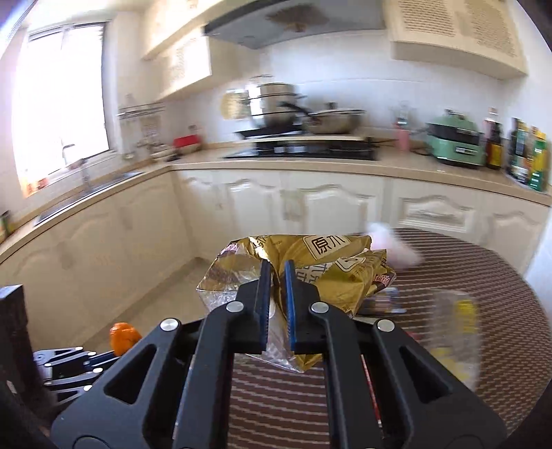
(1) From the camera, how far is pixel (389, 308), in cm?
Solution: about 24.8 centimeters
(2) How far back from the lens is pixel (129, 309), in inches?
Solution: about 39.3 inches
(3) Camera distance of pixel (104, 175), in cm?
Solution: about 119.7 centimeters
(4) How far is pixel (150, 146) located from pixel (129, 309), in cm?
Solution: about 131.4 centimeters
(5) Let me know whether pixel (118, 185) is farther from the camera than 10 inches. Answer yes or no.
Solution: yes
